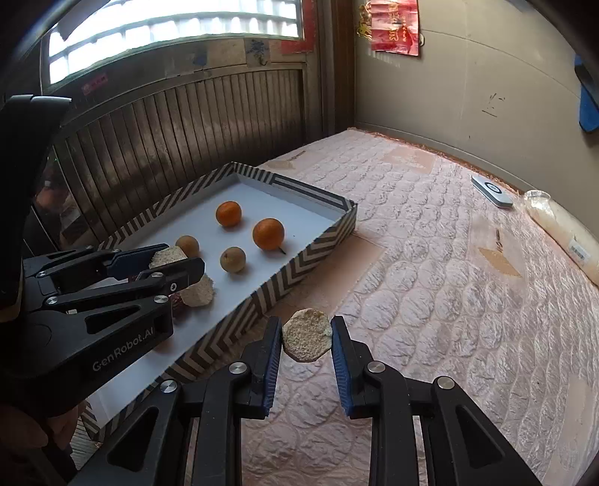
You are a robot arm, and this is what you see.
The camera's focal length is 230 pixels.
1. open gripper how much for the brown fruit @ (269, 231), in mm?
31mm.
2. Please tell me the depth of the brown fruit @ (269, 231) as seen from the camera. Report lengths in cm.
21.8cm.
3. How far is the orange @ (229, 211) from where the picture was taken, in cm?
25.4cm.
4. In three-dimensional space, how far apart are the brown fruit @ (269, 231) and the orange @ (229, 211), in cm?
7.1cm.
